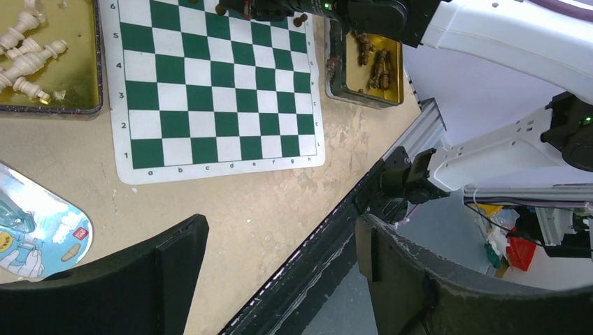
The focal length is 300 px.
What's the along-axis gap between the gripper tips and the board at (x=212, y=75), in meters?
0.316 meters
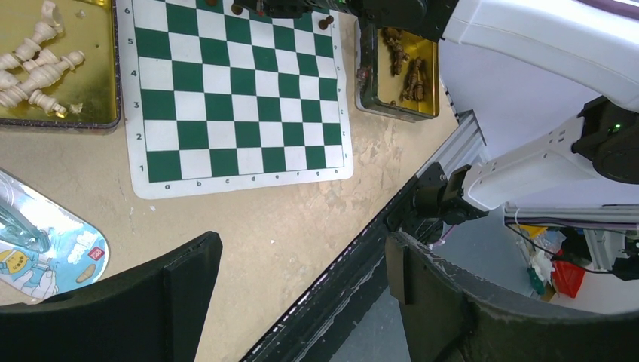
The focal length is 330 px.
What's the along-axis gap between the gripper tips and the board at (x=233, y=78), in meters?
0.325 meters
